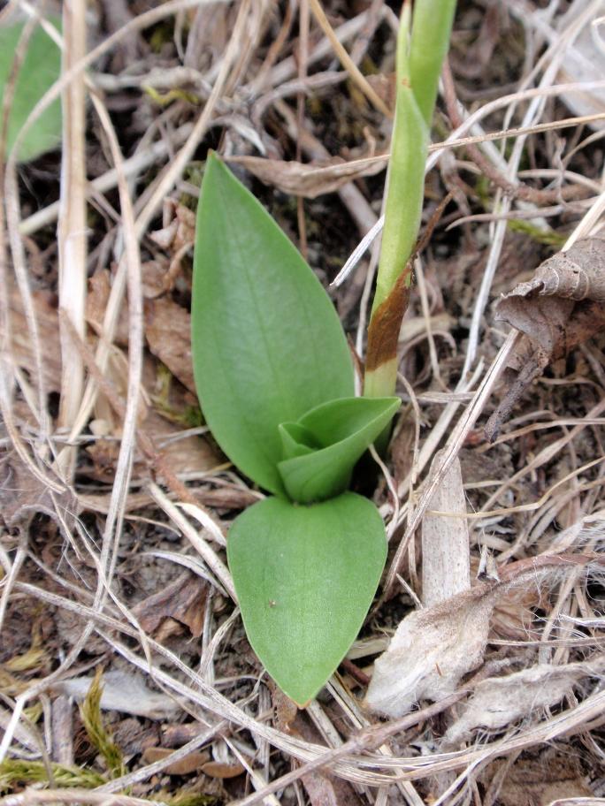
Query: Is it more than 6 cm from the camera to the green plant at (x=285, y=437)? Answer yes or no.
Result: yes
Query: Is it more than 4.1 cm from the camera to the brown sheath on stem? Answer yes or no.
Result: yes
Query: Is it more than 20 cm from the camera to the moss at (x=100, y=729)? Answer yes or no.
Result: no
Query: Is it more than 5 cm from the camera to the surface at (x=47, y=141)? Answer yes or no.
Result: yes
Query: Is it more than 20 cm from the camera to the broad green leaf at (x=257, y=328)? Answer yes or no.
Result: no
